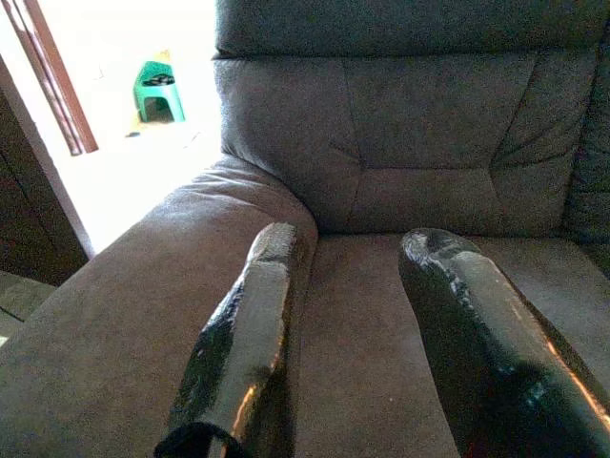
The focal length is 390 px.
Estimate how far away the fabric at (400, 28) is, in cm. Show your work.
True size ≈ 63.7 cm
Opposite edges: (217, 28), (601, 28)
Apparent size = 601 − 217 = 384 px
Depth = focal length × true size / apparent size = 390 × 63.7 / 384 = 64.7 cm
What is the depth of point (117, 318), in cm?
40.4
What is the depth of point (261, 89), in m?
0.696
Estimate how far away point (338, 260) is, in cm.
66.9
